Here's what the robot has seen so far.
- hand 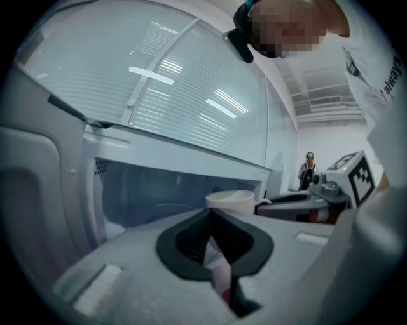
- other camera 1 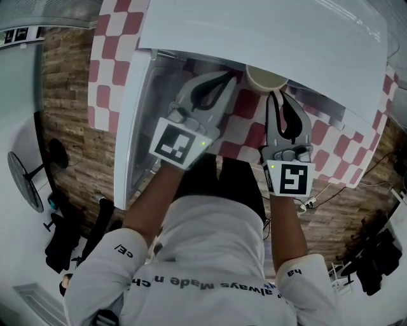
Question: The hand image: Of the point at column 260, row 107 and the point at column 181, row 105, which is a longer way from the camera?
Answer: the point at column 260, row 107

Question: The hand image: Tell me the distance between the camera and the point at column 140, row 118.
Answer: 0.342 m

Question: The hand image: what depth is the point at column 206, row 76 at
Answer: 0.512 m

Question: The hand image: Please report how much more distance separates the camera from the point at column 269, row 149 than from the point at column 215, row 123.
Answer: 0.454 m

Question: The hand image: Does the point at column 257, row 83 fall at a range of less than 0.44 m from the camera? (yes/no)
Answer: no

